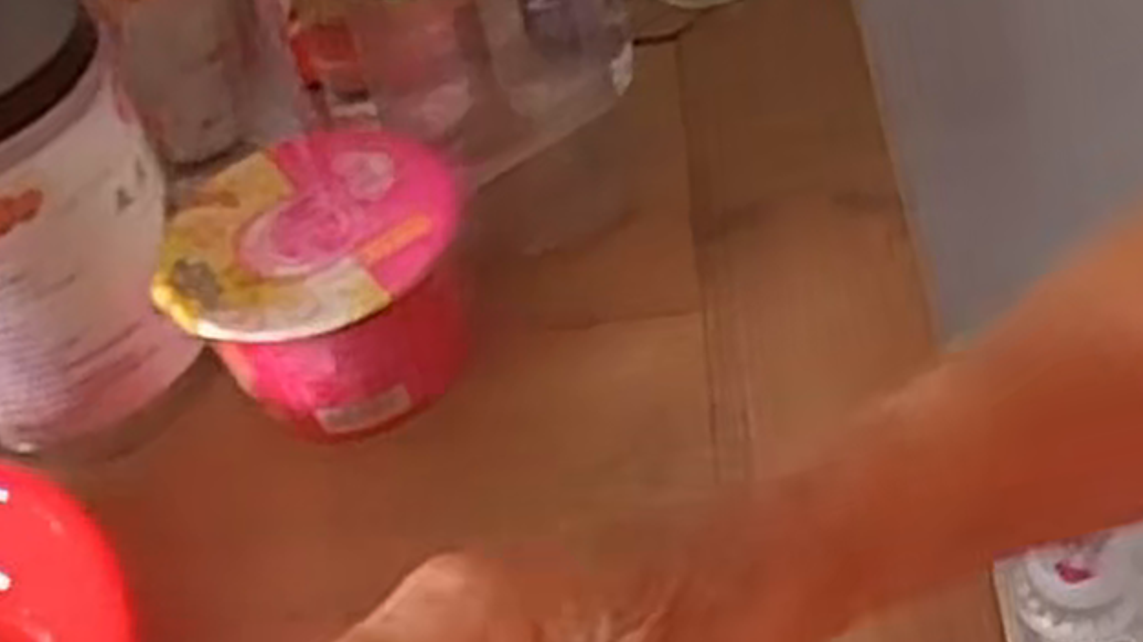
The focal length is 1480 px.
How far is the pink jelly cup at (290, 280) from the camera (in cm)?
51.8
